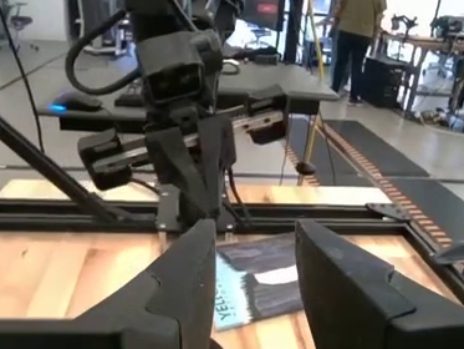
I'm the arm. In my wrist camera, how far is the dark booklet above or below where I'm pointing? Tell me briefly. 11 inches down in the wrist view.
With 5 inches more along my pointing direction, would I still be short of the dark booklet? Yes.
